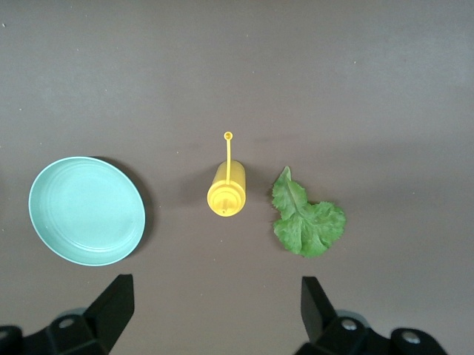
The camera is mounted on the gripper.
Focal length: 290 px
Question: From the camera's view, which way should the green lettuce leaf at (308, 228) not be slid if it is meant to get closer to the yellow squeeze bottle at (226, 195) sideways: right or left?
Answer: right

Question: After a quarter turn clockwise, is the yellow squeeze bottle at (226, 195) above or below the green lettuce leaf at (308, 228)?
Answer: above

Question: A puck slides from the mint-green plate at (87, 210) horizontally toward the left border of the image. Will it go over the image's central vertical line?
Answer: no

Question: Which way should the wrist camera pan, left or right, to push the mint-green plate at (87, 210) out of the image soonest?
Answer: right

Question: Suppose someone stood far beyond both objects, looking straight back toward the camera. Which would be farther from them, the yellow squeeze bottle at (226, 195) or the green lettuce leaf at (308, 228)?
Answer: the yellow squeeze bottle

